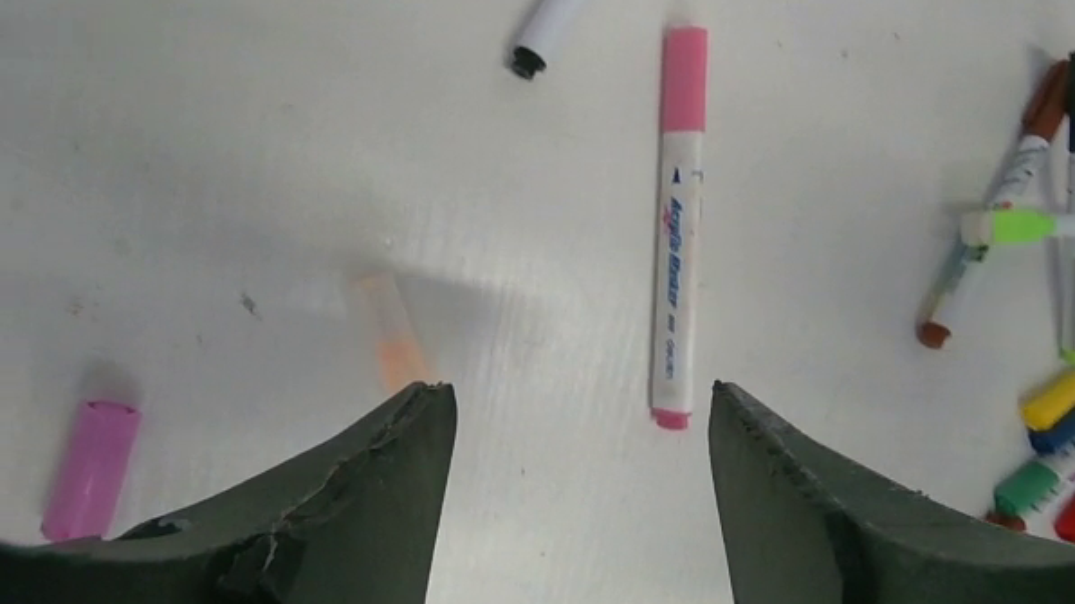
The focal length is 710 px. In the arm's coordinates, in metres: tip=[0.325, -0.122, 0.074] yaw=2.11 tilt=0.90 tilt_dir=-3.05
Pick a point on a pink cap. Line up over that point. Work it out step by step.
Pink cap: at (94, 467)
Where the gripper would land: (482, 360)
Offset right in the picture: about -0.093 m
Offset up in the picture: about -0.017 m
Picture right, in the arm's axes = (cos(yaw), sin(yaw)) = (cos(2.11), sin(2.11)) = (-0.513, 0.858)
Picture up, in the arm's axes = (-sin(yaw), cos(yaw)) = (-0.858, -0.513)
Move = offset right * picture right + offset up * picture up = -0.093 * (-0.513, 0.858) + (-0.017) * (-0.858, -0.513) = (0.062, -0.071) m
New position = tip + move = (0.325, -0.122) + (0.062, -0.071) = (0.387, -0.193) m
Distance to move = sqrt(0.062^2 + (-0.071)^2) = 0.094 m
Lined up already (within 0.02 m)? 0.094 >= 0.02, so no
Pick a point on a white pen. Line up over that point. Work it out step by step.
White pen: at (538, 40)
Where the gripper would land: (482, 360)
Offset right in the picture: about 0.011 m
Offset up in the picture: about 0.087 m
Picture right, in the arm's axes = (cos(yaw), sin(yaw)) = (cos(2.11), sin(2.11)) = (-0.513, 0.858)
Picture up, in the arm's axes = (-sin(yaw), cos(yaw)) = (-0.858, -0.513)
Move = offset right * picture right + offset up * picture up = 0.011 * (-0.513, 0.858) + 0.087 * (-0.858, -0.513) = (-0.080, -0.035) m
New position = tip + move = (0.325, -0.122) + (-0.080, -0.035) = (0.245, -0.157) m
Distance to move = sqrt((-0.080)^2 + (-0.035)^2) = 0.087 m
Lined up already (within 0.02 m)? 0.087 >= 0.02, so no
